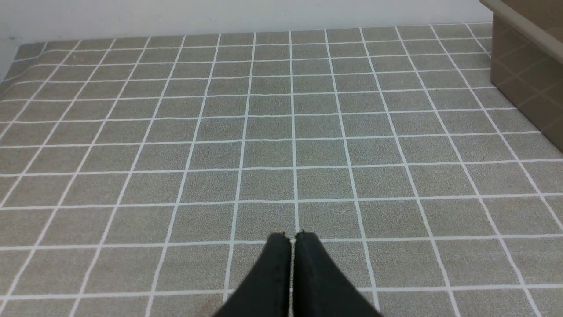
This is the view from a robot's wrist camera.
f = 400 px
[request] Depth of the spot at pixel x=132, y=27 from the viewer? No need to be exact.
[reply] Close to 53 cm.
[request] Depth of the spot at pixel x=276, y=82 from the viewer? No need to be exact.
[reply] Close to 45 cm.
[request] Depth of the spot at pixel x=156, y=191 from the viewer? No need to be exact.
[reply] Close to 32 cm.
[request] Depth of the spot at pixel x=308, y=69 from the viewer? No need to be exact.
[reply] Close to 47 cm.
[request] Depth of the spot at pixel x=396, y=85 from the viewer? No need to be exact.
[reply] Close to 44 cm.
[request] Depth of the spot at pixel x=320, y=181 from the viewer? No need to be exact.
[reply] Close to 33 cm.
[request] The spot at pixel x=145, y=90 is how far from the camera? No need to be exact.
[reply] It's 44 cm away.
[request] Kindly provide the distance between the spot at pixel x=320, y=181 and the spot at pixel x=396, y=85. No need to be exact.
[reply] It's about 18 cm.
